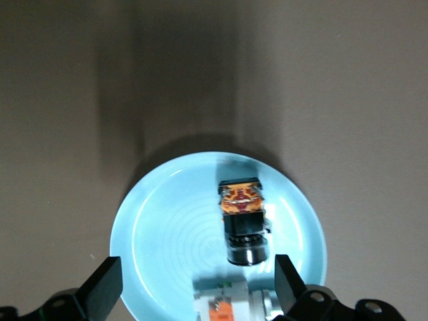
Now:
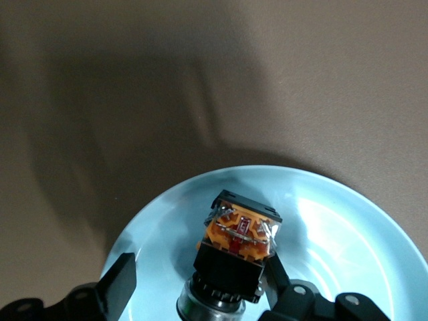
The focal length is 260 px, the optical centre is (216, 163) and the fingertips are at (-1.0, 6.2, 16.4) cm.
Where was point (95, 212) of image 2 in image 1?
[131, 155]
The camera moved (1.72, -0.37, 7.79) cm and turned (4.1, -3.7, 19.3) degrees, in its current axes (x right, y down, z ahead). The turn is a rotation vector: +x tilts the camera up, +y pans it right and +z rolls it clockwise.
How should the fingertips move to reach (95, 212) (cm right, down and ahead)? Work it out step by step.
In image 1: (131, 155)
Lens distortion: small
With the camera's turn undone = (131, 155) rotated by (-4.1, 3.7, -19.3) degrees = (154, 199)
Disparity in x = 154 - 95 = 59 px
Pixels from centre = 154 - 216 = -62 px
Depth = (focal length * move right - pixels from centre * move ahead) / disparity = (260 * 1.72 - (-62) * 7.79) / 59 = (447.2 - (-482.98)) / 59 = 930.18 / 59 = 15.8 cm
Right of the camera = (x - centre x) * depth / focal length = (95 - 216) * 15.8 / 260 = -7.4 cm
Down from the camera = (y - centre y) * depth / focal length = (212 - 163) * 15.8 / 260 = 3.0 cm
From the fingertips = (right, down, depth) - fingertips = (-7.4, 3.0, 15.8) - (-1.0, 6.2, 16.4) = (-6.4, -3.2, -0.6) cm
Between the fingers? no
